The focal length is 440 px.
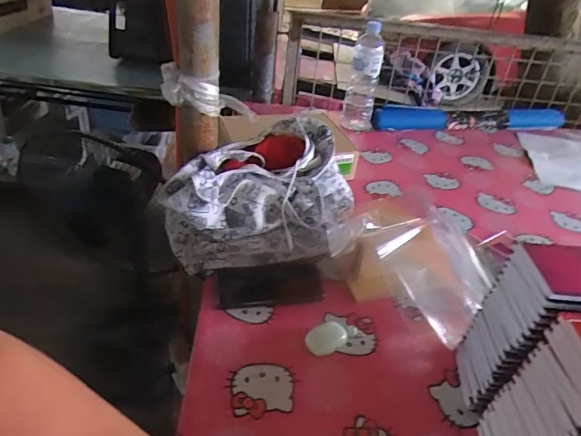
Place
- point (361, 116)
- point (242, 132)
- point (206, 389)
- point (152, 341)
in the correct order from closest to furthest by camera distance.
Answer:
point (206, 389) → point (242, 132) → point (361, 116) → point (152, 341)

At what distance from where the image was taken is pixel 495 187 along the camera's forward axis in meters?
1.02

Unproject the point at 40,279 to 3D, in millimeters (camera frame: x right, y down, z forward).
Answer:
(-971, 241, 1705)

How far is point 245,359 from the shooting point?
58.4 centimetres

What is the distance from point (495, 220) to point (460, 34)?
605 millimetres

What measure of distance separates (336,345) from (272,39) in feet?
3.15

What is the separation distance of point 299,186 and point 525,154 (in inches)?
29.50

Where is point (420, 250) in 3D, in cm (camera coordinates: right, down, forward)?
(20.6, 5.1, 69.7)

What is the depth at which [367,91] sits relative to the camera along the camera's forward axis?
44.36 inches

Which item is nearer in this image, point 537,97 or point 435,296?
point 435,296

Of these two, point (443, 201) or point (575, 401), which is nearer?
point (575, 401)

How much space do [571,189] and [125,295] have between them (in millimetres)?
1530

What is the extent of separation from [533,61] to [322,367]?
1.14 meters

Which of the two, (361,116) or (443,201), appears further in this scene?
(361,116)

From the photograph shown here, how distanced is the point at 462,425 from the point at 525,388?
117 mm

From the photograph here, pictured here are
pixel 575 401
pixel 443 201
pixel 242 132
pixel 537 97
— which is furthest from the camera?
pixel 537 97

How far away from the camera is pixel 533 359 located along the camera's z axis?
445 mm

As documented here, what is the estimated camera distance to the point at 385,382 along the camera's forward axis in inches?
22.62

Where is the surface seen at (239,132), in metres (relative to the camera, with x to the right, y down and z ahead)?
(-0.120, -0.200, 1.028)

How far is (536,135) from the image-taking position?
124.2 centimetres

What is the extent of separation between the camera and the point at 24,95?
167.5 cm

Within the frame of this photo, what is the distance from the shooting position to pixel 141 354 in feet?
5.44

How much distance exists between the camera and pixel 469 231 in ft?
2.84
